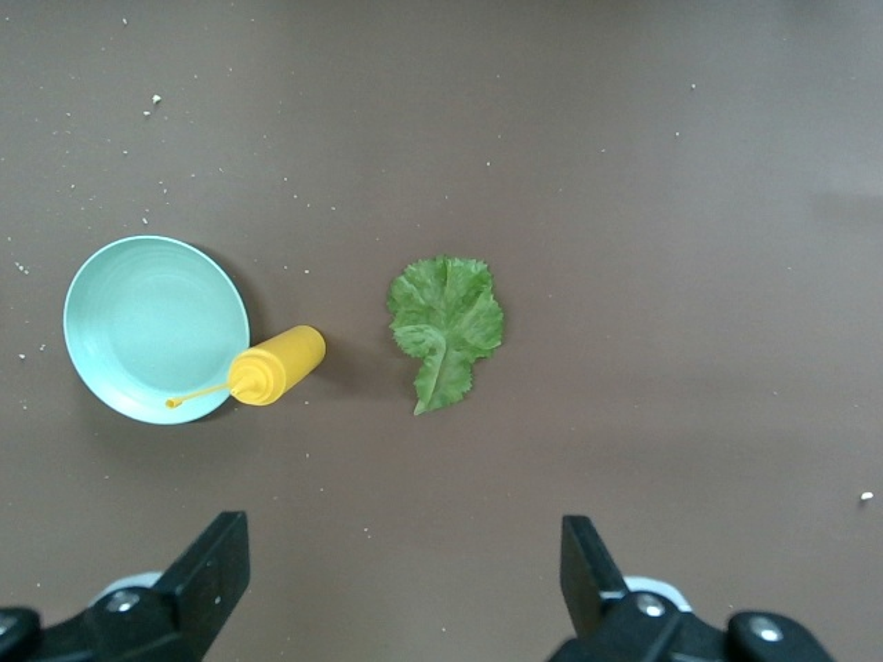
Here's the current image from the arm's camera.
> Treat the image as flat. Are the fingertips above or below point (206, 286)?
Below
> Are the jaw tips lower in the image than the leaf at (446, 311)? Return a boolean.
True
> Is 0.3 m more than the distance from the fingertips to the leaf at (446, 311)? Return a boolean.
False
